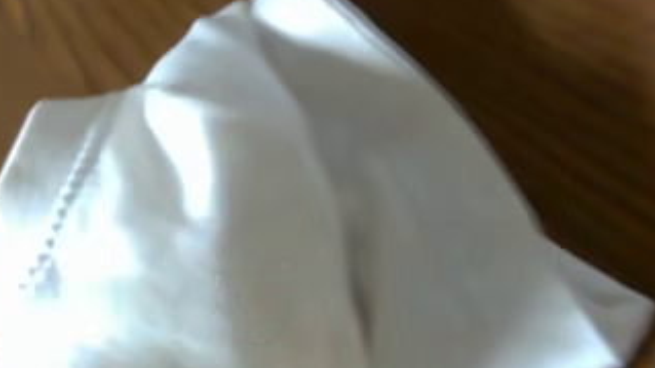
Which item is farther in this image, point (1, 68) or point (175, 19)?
point (1, 68)

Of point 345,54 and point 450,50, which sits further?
point 450,50

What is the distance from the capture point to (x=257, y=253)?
155mm

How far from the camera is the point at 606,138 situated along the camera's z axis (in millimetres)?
197

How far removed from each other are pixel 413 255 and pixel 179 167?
64 mm

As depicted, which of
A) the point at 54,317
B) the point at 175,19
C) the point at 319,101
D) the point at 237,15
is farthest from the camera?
the point at 175,19

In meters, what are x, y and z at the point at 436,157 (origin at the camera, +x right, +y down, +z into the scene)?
(0.029, -0.007, 0.180)

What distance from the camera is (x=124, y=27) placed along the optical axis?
0.326 meters

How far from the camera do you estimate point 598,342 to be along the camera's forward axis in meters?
0.160

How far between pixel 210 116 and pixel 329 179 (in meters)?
0.035

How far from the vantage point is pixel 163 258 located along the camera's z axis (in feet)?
0.503

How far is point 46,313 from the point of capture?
0.157 meters

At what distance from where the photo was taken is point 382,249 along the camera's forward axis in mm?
174

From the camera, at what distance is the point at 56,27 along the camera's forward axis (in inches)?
14.03

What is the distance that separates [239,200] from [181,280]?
0.023 metres

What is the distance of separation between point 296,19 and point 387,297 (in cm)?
8.8

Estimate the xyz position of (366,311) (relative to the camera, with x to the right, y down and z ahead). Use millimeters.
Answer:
(10, 33, 170)

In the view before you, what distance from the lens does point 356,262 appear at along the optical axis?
0.173 metres

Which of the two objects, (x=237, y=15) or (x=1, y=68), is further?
(x=1, y=68)

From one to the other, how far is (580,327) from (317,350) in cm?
6.3

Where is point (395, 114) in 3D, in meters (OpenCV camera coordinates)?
(0.018, -0.019, 0.186)

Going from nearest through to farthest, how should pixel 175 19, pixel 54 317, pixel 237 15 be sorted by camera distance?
pixel 54 317, pixel 237 15, pixel 175 19

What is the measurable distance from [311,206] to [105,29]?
21.5cm
